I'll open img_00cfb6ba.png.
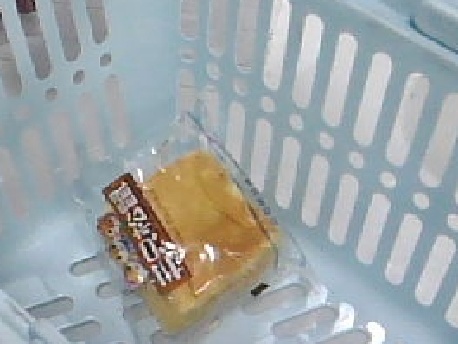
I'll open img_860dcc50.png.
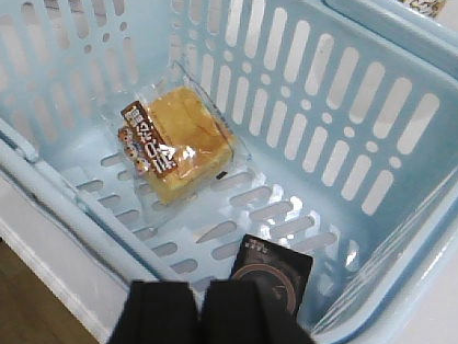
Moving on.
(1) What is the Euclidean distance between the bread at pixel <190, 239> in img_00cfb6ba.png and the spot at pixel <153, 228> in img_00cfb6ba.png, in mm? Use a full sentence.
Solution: The distance of the bread at pixel <190, 239> in img_00cfb6ba.png from the spot at pixel <153, 228> in img_00cfb6ba.png is about 20 mm.
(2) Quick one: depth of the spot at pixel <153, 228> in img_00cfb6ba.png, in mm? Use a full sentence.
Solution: The scene depth at the spot at pixel <153, 228> in img_00cfb6ba.png is 419 mm.
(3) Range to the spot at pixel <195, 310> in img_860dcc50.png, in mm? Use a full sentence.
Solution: The spot at pixel <195, 310> in img_860dcc50.png is at a depth of 101 mm.
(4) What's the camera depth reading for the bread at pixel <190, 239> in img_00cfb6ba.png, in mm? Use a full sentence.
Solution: Looking through the camera, the bread at pixel <190, 239> in img_00cfb6ba.png is about 424 mm away.
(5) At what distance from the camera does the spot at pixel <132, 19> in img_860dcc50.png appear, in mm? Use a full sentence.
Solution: Along the camera's viewing axis, the spot at pixel <132, 19> in img_860dcc50.png is 438 mm out.
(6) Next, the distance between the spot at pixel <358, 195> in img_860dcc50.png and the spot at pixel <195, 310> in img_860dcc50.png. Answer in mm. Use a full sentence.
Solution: The real-world distance between the spot at pixel <358, 195> in img_860dcc50.png and the spot at pixel <195, 310> in img_860dcc50.png is approximately 339 mm.
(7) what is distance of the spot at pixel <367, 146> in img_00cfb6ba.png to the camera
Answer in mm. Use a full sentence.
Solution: The spot at pixel <367, 146> in img_00cfb6ba.png is at a depth of 406 mm.
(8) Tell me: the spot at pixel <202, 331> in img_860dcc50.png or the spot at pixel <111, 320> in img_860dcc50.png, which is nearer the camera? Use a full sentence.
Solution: Between the spot at pixel <202, 331> in img_860dcc50.png and the spot at pixel <111, 320> in img_860dcc50.png, the one closer to the camera is the spot at pixel <202, 331> in img_860dcc50.png.
